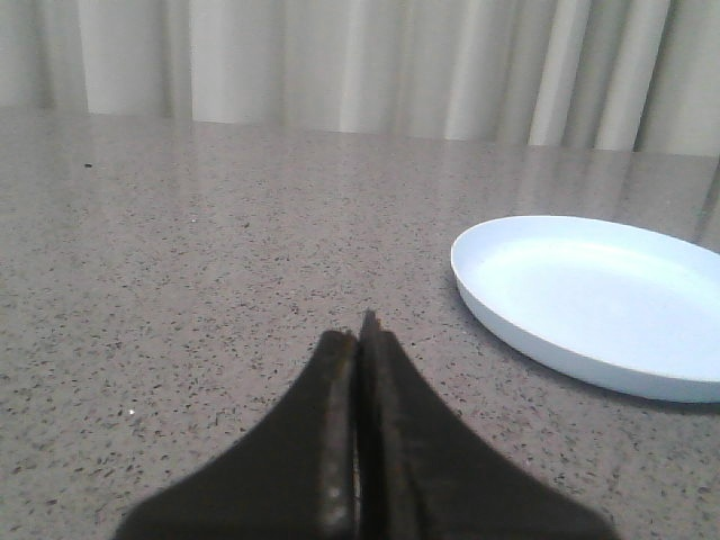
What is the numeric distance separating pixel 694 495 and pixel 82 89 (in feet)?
2.386

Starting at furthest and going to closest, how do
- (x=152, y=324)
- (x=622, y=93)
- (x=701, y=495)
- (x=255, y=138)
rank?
(x=622, y=93)
(x=255, y=138)
(x=152, y=324)
(x=701, y=495)

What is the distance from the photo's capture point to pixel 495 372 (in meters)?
0.256

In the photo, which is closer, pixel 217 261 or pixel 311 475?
pixel 311 475

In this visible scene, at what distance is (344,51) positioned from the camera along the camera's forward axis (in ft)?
2.156

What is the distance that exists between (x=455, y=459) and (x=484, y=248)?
0.983ft

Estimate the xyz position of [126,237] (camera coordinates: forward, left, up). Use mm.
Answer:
(362, 153, 5)

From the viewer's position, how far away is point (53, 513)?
173mm

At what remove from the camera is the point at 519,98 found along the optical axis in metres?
0.694

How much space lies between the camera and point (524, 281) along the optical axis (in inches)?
13.57

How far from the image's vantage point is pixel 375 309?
30.0 cm

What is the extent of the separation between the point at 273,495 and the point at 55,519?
0.150 metres

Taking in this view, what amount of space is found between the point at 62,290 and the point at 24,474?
130mm

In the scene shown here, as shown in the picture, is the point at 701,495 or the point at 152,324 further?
the point at 152,324

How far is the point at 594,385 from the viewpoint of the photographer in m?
0.253

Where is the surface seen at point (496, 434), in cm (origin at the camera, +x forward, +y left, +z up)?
(21.9, -5.4, -7.5)

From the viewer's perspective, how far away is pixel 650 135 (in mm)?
716

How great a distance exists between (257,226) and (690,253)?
0.952ft

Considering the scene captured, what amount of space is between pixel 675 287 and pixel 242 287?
0.267 m

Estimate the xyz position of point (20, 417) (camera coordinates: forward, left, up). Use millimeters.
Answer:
(209, 128, -65)

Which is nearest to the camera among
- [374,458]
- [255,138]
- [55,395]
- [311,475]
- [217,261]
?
[311,475]

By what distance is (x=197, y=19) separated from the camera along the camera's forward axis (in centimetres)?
64.9
